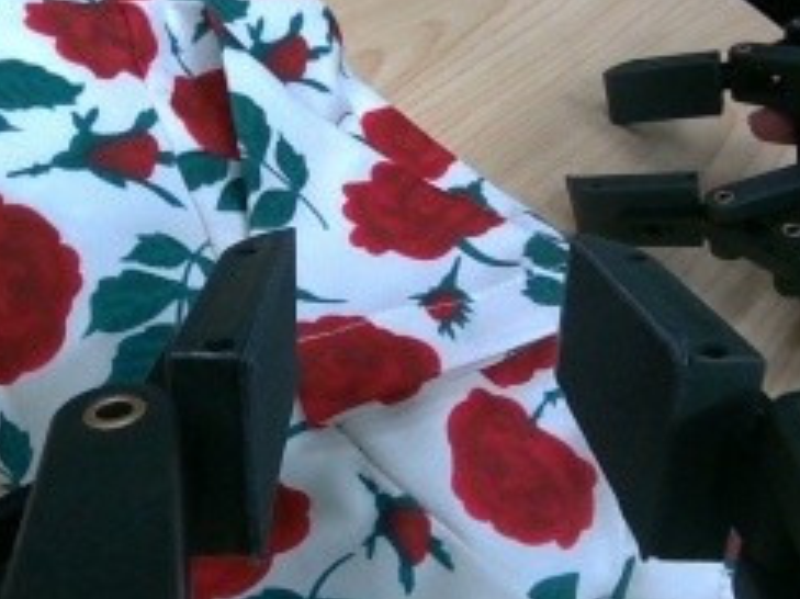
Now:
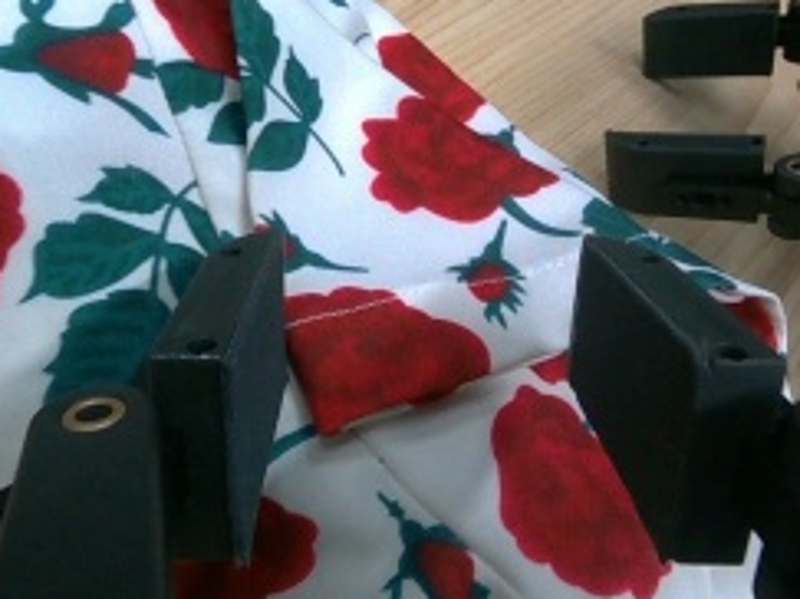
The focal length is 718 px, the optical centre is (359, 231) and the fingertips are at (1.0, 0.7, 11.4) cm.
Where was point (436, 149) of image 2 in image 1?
[403, 203]
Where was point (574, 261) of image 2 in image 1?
[515, 283]
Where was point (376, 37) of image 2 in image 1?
[359, 114]
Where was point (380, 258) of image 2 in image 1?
[356, 291]
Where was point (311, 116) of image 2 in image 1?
[299, 184]
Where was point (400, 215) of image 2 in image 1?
[372, 257]
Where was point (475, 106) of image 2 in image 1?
[447, 164]
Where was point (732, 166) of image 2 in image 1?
[671, 199]
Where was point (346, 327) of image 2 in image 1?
[328, 345]
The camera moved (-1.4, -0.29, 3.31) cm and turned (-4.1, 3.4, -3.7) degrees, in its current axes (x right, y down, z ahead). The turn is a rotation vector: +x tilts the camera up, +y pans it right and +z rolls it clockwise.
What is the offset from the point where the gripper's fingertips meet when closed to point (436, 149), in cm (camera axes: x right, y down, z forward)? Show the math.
Match in image 1: (403, 203)
Lens distortion: small
Corrected for the turn = (403, 203) rotated by (4.1, -3.4, 3.7) degrees = (364, 153)
Shift in x = 364 - 436 = -72 px
Pixels from centre = 364 - 359 = 5 px
Depth = (focal length · move right - pixels from centre · move ahead) / shift = (718 · (-1.4) - 5 · 3.31) / (-72) = (-1005.2 - 16.55) / (-72) = -1021.75 / (-72) = 14.2 cm
Right of the camera = (x - centre x) · depth / focal length = (436 - 359) · 14.2 / 718 = 1.5 cm
Down from the camera = (y - centre y) · depth / focal length = (149 - 231) · 14.2 / 718 = -1.6 cm
Offset = (right, down, depth) - fingertips = (1.5, -1.6, 14.2) - (1.0, 0.7, 11.4) = (0.5, -2.3, 2.8) cm
If I closed now, would that point be between the fingertips? no
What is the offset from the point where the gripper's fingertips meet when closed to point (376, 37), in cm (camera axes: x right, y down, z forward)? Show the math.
Match in image 1: (359, 114)
Lens distortion: small
Corrected for the turn = (359, 114) rotated by (4.1, -3.4, 3.7) degrees = (325, 59)
Shift in x = 325 - 376 = -51 px
Pixels from centre = 325 - 359 = -34 px
Depth = (focal length · move right - pixels from centre · move ahead) / shift = (718 · (-1.4) - (-34) · 3.31) / (-51) = (-1005.2 - (-112.54)) / (-51) = -892.66 / (-51) = 17.5 cm
Right of the camera = (x - centre x) · depth / focal length = (376 - 359) · 17.5 / 718 = 0.4 cm
Down from the camera = (y - centre y) · depth / focal length = (37 - 231) · 17.5 / 718 = -4.7 cm
Offset = (right, down, depth) - fingertips = (0.4, -4.7, 17.5) - (1.0, 0.7, 11.4) = (-0.6, -5.4, 6.1) cm
If I closed now, would that point be between the fingertips? no
